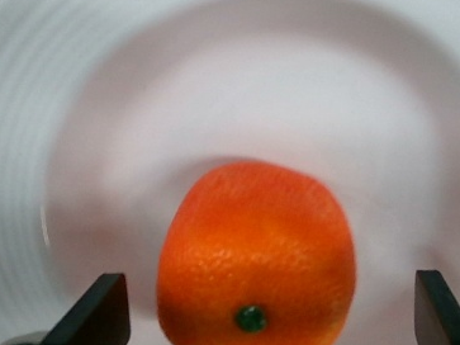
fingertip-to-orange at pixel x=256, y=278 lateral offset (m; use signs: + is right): -0.003
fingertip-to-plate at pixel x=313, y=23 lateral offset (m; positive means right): 0.013
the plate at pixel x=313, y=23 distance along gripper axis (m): 0.007
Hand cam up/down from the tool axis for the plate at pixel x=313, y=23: up
